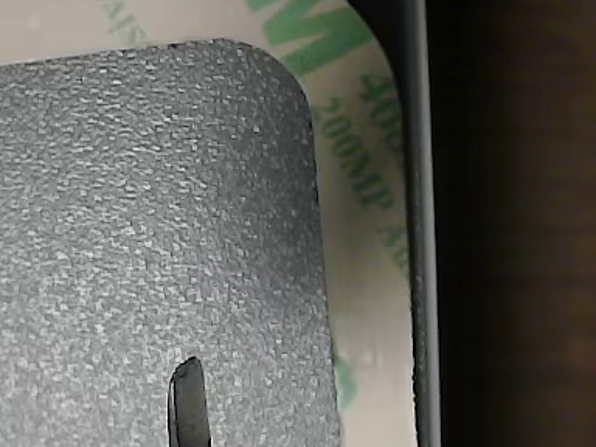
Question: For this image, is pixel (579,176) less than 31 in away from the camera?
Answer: yes

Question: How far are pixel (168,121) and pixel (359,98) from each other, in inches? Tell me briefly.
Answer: My estimate is 1.0 in.

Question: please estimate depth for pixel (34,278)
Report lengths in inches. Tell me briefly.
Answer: Somewhere near 5.8 in.

